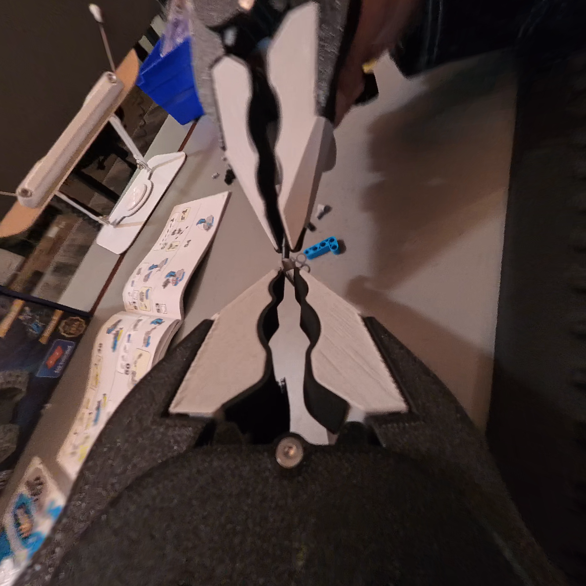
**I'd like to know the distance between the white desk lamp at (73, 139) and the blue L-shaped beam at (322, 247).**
36.6 centimetres.

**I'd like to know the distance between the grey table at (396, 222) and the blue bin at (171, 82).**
50.6 centimetres.

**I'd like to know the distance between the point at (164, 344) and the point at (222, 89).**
23.1 centimetres.

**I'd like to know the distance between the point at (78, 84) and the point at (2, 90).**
7.9 centimetres.

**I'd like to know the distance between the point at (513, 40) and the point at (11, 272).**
464.9 centimetres.

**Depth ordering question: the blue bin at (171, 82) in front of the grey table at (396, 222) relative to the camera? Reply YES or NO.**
NO.

